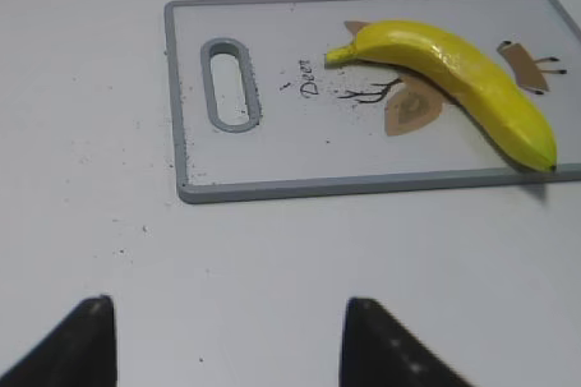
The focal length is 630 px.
If you kept only the pixel columns with index below width / 2, would the banana located at (x=457, y=81) still be visible?
Answer:
no
When packing items in order from the camera's right side to its left side, would the gripper be packed after the banana located at (x=457, y=81)?
Answer:
yes
